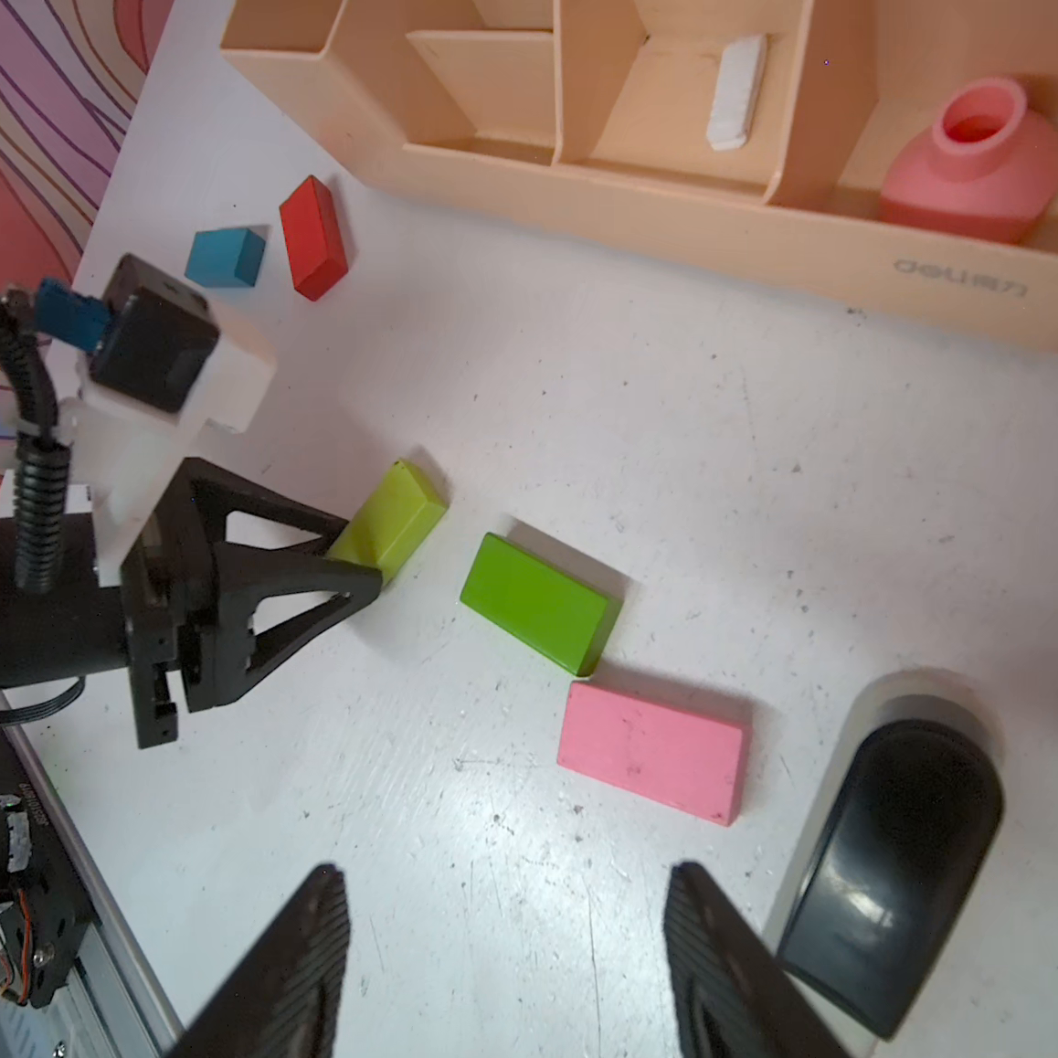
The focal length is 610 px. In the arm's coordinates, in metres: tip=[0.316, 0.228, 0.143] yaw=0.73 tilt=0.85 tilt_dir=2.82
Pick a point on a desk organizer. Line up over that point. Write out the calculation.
Desk organizer: pixel (805, 251)
Spot straight below the gripper: (702, 806)
Gap right in the picture ≈ 0.048 m
Gap up in the picture ≈ 0.152 m
Picture right, in the arm's axes = (cos(yaw), sin(yaw)) = (cos(0.73), sin(0.73)) = (0.745, 0.667)
Picture up, in the arm's axes = (-sin(yaw), cos(yaw)) = (-0.667, 0.745)
Move = gap right · picture right + gap up · picture up = 0.048 · (0.745, 0.667) + 0.152 · (-0.667, 0.745) = (-0.066, 0.145) m
Goal = tip + move = (0.316, 0.228) + (-0.066, 0.145) = (0.250, 0.373) m
Length of the move = √((-0.066)² + 0.145²) = 0.159 m
Lined up already (within 0.02 m)? 0.159 ≥ 0.02, so no
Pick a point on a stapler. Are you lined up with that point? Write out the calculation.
Stapler: pixel (888, 853)
Spot straight below the gripper: (702, 806)
Gap right in the picture ≈ 0.050 m
Gap up in the picture ≈ -0.001 m
Picture right, in the arm's axes = (cos(yaw), sin(yaw)) = (cos(0.73), sin(0.73)) = (0.745, 0.667)
Picture up, in the arm's axes = (-sin(yaw), cos(yaw)) = (-0.667, 0.745)
Move = gap right · picture right + gap up · picture up = 0.050 · (0.745, 0.667) + (-0.001) · (-0.667, 0.745) = (0.038, 0.033) m
Goal = tip + move = (0.316, 0.228) + (0.038, 0.033) = (0.354, 0.261) m
Length of the move = √(0.038² + 0.033²) = 0.050 m
Lined up (within 0.02 m)? 0.050 ≥ 0.02, so no
